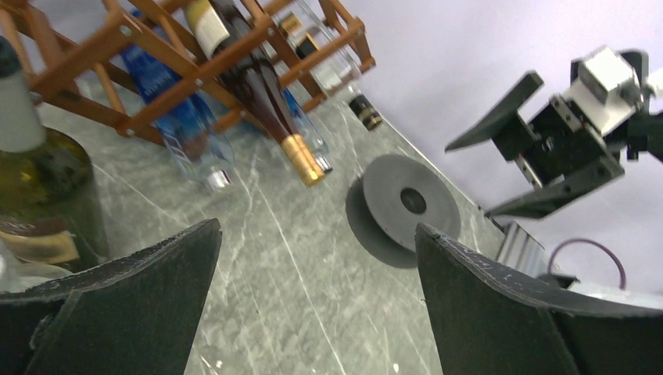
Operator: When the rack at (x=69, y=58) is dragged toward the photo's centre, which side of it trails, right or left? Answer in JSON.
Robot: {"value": "left"}
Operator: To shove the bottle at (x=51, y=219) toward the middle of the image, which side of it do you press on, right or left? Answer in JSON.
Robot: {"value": "left"}
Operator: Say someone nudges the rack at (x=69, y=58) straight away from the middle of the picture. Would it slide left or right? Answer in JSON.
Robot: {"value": "left"}
